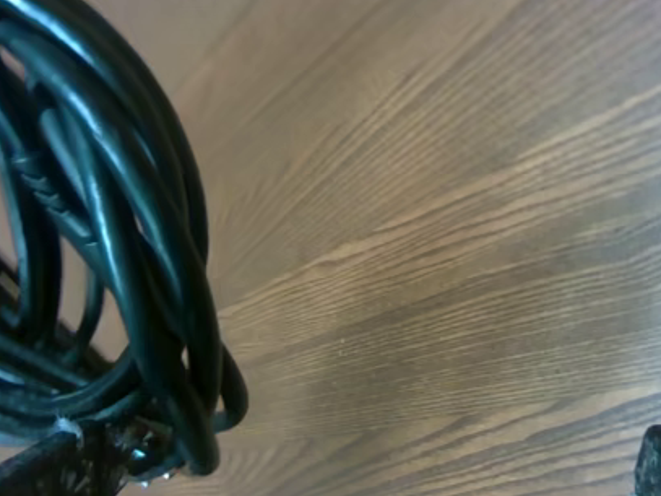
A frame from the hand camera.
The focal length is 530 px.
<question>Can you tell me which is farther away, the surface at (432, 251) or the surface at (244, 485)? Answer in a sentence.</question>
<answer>I'd go with the surface at (244, 485).</answer>
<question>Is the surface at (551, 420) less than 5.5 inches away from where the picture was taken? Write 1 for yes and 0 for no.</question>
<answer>0</answer>
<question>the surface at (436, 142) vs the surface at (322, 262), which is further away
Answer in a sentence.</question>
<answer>The surface at (322, 262) is deeper.</answer>
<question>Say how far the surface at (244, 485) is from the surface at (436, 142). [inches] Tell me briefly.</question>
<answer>15.7 inches</answer>
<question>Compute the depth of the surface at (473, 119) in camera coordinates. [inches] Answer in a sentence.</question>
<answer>That's 15.4 inches.</answer>
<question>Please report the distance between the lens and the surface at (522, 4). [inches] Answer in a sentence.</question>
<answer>I'd say 14.5 inches.</answer>
